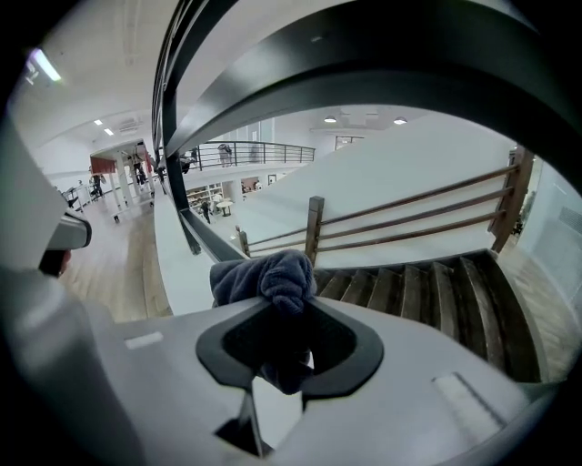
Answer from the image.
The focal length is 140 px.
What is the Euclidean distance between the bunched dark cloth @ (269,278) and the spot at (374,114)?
6.61 metres
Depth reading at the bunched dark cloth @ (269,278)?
0.10 metres
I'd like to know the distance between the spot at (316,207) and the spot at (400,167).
0.99 metres
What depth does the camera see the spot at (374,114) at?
3.90 metres
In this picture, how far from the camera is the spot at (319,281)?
1.64 metres
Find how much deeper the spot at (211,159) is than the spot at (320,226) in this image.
2.13 metres
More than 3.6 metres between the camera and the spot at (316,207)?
No
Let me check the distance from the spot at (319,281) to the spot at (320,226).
0.71 metres
